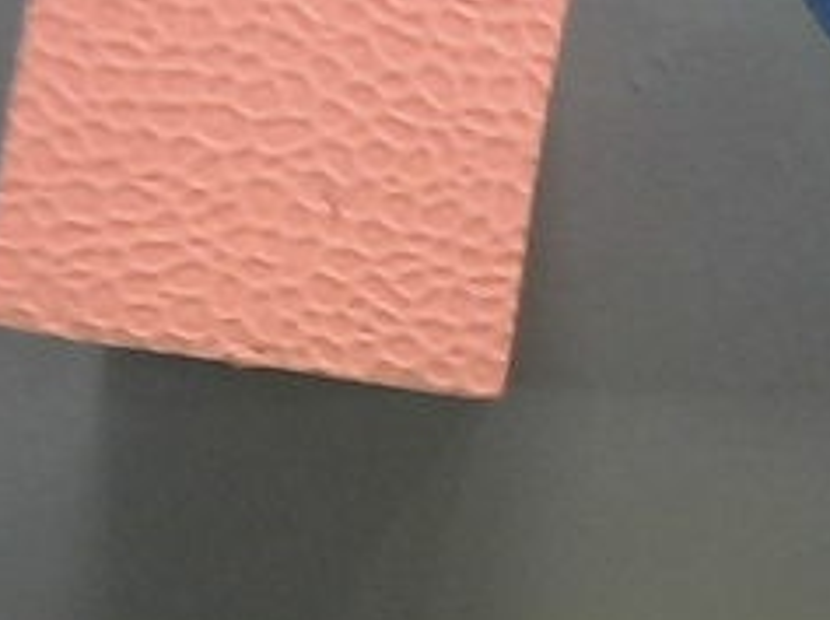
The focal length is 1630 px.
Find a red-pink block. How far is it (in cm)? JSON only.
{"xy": [267, 155], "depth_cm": 18.1}
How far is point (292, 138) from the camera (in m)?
0.182
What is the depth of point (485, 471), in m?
0.242
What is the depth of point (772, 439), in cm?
24.3
